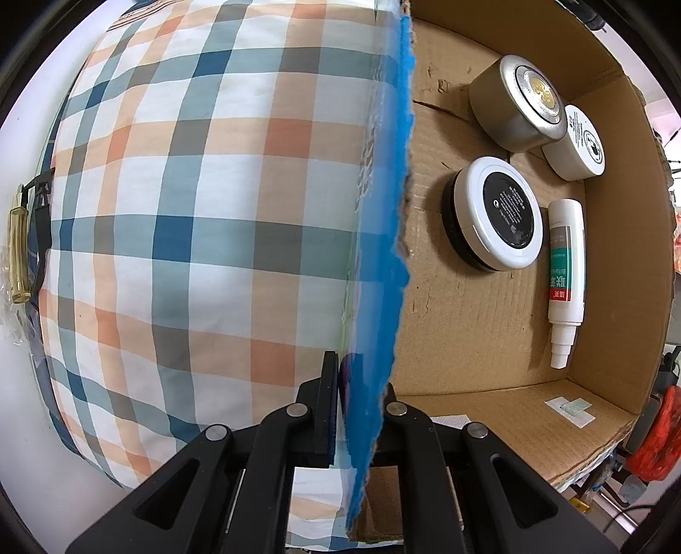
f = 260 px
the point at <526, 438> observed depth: 10.9 cm.
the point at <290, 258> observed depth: 16.1 cm.
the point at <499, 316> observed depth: 17.1 cm.
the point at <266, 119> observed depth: 14.8 cm.
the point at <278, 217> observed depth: 15.7 cm.
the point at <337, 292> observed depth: 16.5 cm.
